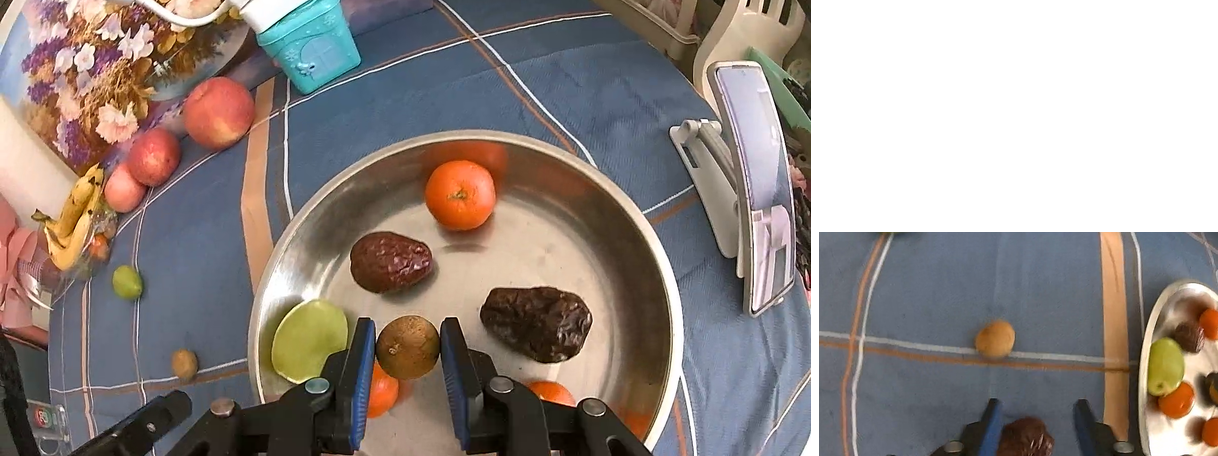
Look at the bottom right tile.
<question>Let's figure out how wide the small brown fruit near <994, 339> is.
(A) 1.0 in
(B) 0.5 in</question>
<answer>(A)</answer>
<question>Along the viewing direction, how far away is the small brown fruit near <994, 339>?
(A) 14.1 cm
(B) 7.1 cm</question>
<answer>(A)</answer>
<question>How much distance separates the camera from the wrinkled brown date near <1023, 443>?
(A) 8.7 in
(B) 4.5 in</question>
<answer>(B)</answer>
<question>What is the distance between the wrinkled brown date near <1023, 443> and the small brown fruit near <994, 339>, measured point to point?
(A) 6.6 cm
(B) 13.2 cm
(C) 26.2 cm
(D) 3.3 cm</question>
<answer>(A)</answer>
